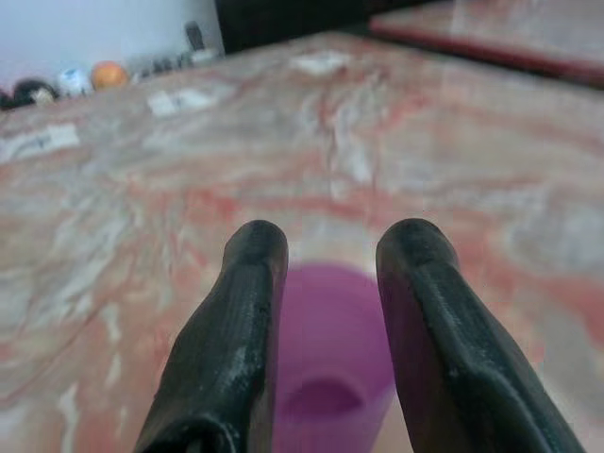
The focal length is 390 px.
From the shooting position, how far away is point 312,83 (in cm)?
65.0

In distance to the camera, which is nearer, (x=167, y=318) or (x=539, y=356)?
(x=539, y=356)

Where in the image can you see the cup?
[327, 341]

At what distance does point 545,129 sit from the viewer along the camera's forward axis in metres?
0.441

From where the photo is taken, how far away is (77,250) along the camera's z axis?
34.0cm

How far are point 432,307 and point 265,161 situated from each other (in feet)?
1.273

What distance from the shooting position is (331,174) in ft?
1.320

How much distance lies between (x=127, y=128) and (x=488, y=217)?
1.669ft

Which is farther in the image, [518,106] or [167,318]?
[518,106]

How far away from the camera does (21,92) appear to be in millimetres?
1051

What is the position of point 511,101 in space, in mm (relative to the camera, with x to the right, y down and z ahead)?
(282, -172, 517)

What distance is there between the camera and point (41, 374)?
24.3 cm

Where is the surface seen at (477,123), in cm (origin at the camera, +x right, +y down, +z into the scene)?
(21.2, -12.9, 47.0)

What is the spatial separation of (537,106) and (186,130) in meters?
0.477

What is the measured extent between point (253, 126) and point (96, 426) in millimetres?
402

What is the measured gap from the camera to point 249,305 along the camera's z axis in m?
0.066

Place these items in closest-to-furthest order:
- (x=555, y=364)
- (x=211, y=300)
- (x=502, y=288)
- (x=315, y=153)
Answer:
(x=211, y=300) < (x=555, y=364) < (x=502, y=288) < (x=315, y=153)

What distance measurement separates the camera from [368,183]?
0.382 m
